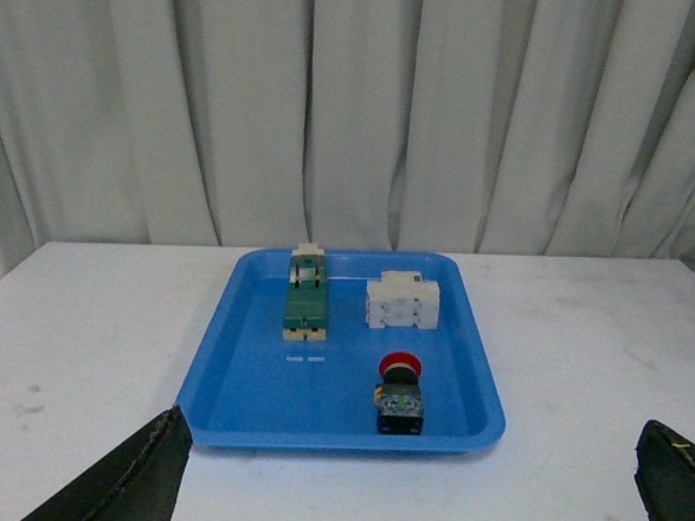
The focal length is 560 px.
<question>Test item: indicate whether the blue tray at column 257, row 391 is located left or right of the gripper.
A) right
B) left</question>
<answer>B</answer>
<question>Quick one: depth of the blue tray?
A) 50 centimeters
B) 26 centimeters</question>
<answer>A</answer>
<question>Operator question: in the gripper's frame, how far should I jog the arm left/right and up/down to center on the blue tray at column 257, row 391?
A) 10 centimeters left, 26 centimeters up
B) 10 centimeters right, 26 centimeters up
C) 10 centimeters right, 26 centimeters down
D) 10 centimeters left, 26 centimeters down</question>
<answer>D</answer>
